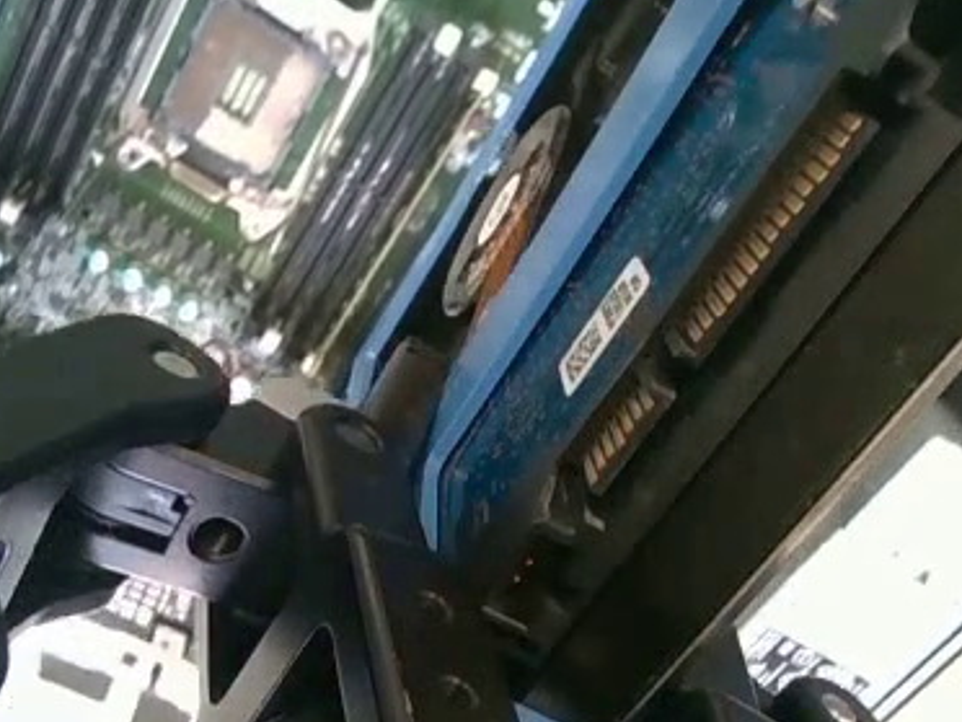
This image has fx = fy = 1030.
Q1. The processor chip: how wide? A rough figure will do. Tell me briefly.
A1. 5 cm, roughly.

